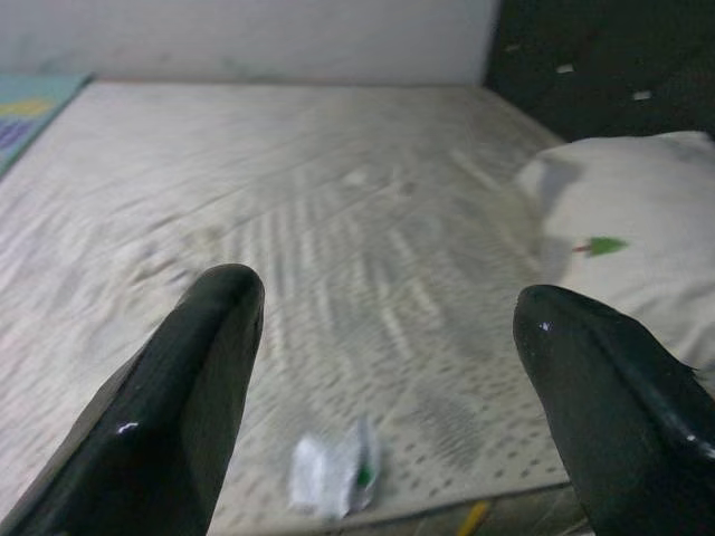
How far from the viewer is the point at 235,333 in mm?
84

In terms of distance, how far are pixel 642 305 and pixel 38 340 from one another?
0.680 metres

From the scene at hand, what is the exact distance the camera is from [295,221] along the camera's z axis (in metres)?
0.770

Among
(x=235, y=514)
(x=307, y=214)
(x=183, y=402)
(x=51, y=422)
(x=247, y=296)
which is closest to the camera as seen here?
(x=183, y=402)

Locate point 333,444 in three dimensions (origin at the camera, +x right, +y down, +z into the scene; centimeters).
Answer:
(-2.6, 16.5, 42.7)

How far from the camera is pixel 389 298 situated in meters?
0.627

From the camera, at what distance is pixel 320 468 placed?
15.94 inches

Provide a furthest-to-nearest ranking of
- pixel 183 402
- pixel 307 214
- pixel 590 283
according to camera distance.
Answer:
pixel 307 214 → pixel 590 283 → pixel 183 402

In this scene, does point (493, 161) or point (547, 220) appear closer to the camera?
point (547, 220)

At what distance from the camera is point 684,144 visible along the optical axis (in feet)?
2.502

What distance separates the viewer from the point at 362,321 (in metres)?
0.588

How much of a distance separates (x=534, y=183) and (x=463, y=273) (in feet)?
0.927

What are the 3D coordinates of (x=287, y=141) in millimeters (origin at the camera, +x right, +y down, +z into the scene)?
(-168, -294, 1039)

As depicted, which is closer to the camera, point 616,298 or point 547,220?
point 616,298

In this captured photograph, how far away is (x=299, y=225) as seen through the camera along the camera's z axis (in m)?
0.761

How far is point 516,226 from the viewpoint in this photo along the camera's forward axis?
0.817 m

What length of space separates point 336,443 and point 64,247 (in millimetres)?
521

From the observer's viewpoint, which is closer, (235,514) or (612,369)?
(612,369)

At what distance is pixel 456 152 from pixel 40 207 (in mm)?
832

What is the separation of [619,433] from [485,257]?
2.238ft

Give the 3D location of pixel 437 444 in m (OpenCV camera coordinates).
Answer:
(0.076, 0.176, 0.456)

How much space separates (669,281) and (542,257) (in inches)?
6.98

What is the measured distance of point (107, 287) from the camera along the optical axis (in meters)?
0.608
